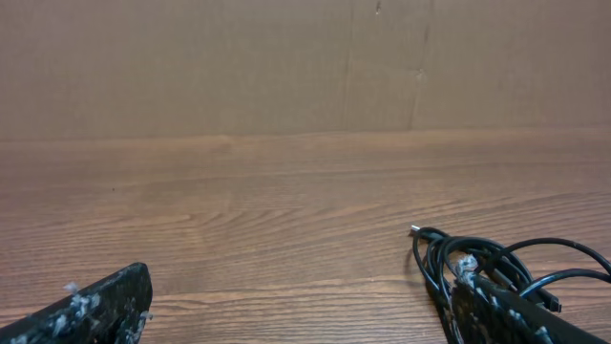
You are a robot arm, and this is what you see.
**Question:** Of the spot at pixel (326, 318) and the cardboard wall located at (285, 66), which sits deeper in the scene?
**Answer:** the cardboard wall located at (285, 66)

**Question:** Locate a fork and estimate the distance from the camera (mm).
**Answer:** I don't see any fork in this image.

